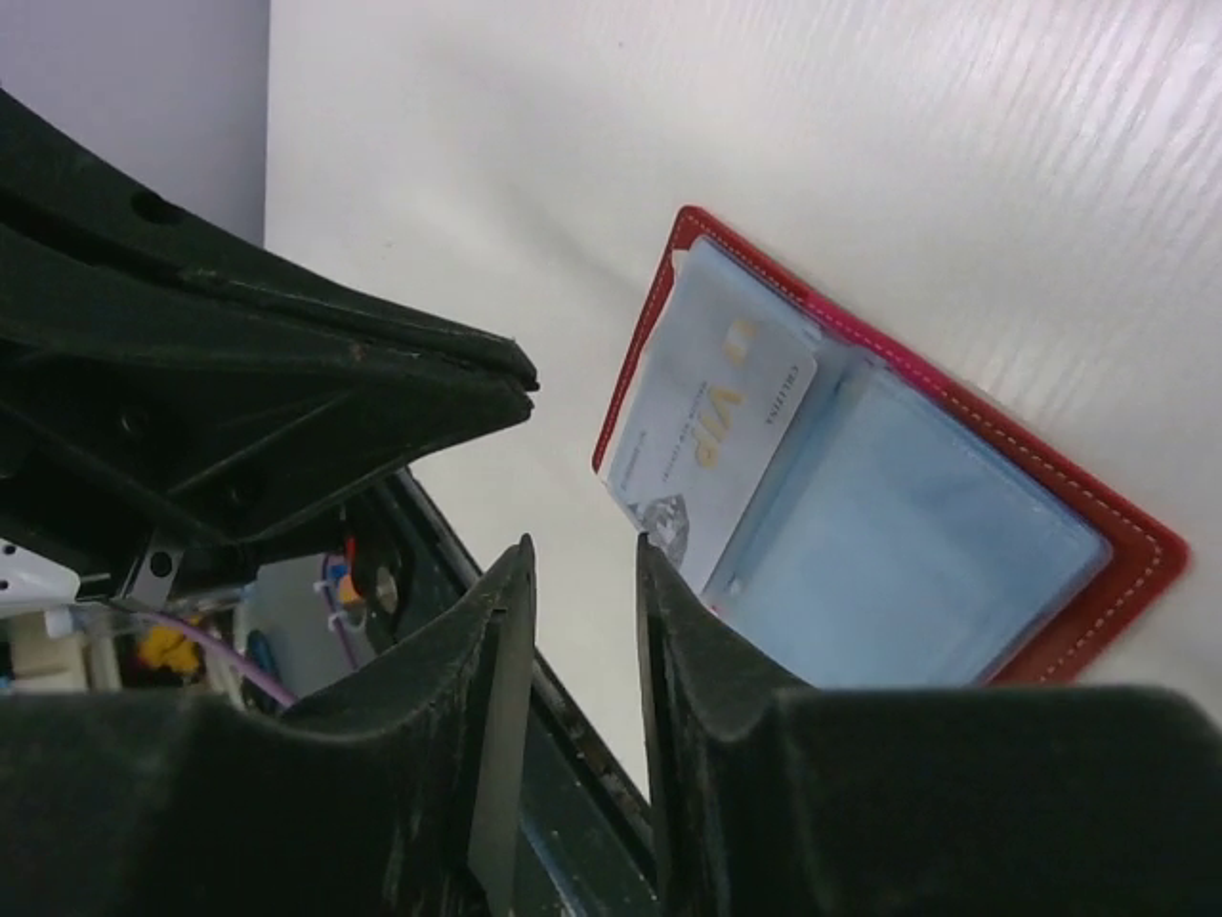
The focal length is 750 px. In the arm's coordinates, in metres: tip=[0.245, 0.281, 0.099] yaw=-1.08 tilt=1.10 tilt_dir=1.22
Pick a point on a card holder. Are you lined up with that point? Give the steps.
Card holder: at (913, 543)
Going straight down, the gripper lands at: (820, 511)
Error right in the image ≈ 0.027 m
Error up in the image ≈ -0.003 m
Image right, in the arm's axes = (cos(yaw), sin(yaw)) = (cos(-1.08), sin(-1.08)) = (0.471, -0.882)
Image up, in the arm's axes = (-sin(yaw), cos(yaw)) = (0.882, 0.471)
Move = error right × image right + error up × image up = 0.027 × (0.471, -0.882) + (-0.003) × (0.882, 0.471) = (0.010, -0.025) m
Goal = tip + move = (0.245, 0.281) + (0.010, -0.025) = (0.255, 0.256) m
Length of the move = √(0.010² + (-0.025)²) = 0.027 m
Lined up (within 0.02 m)? 0.027 ≥ 0.02, so no
